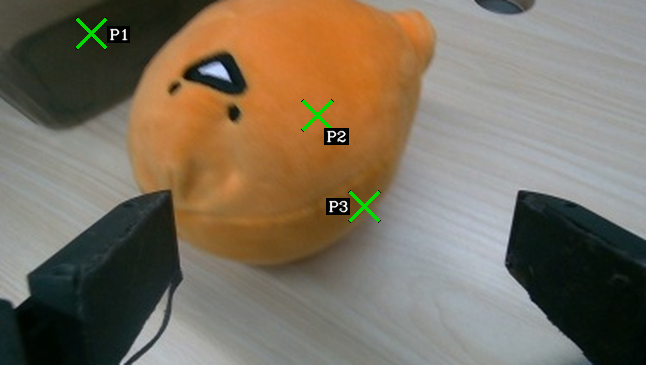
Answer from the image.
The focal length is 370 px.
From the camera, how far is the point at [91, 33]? 0.213 m
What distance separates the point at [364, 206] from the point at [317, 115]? 0.044 m
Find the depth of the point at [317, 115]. 0.129 m
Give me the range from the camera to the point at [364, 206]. 0.151 m
